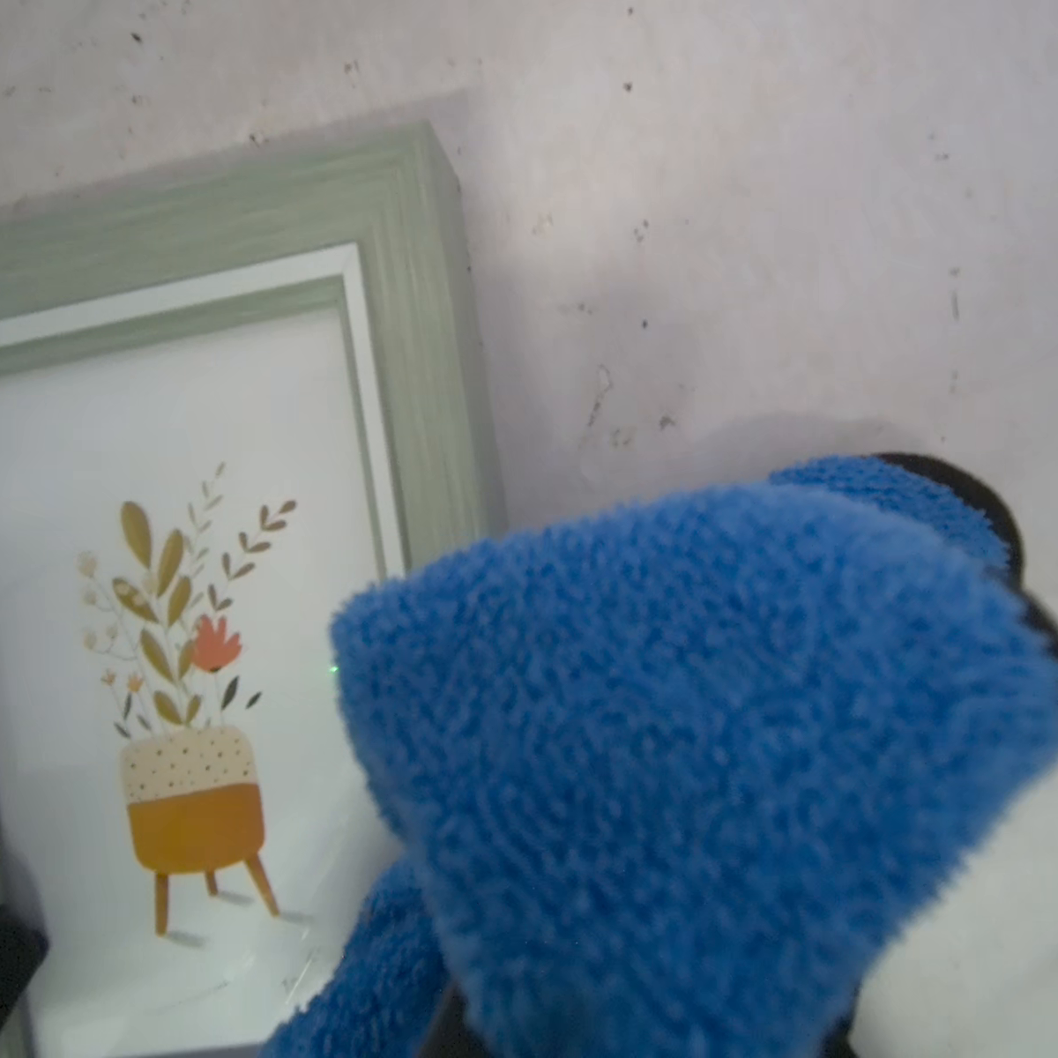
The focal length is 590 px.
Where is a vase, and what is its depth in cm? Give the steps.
Pixel: (189, 773)
Edges: (180, 730), (211, 895)
Span in the image = sqrt((211 - 180)^2 + (895 - 730)^2) = 168 px
Actual span: about 3.5 cm
Distance = focal length * actual span / span in the image = 590 * 3.5 / 168 = 12.3 cm
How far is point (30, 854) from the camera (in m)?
0.135
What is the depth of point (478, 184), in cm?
12.7
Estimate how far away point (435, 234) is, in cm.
11.7
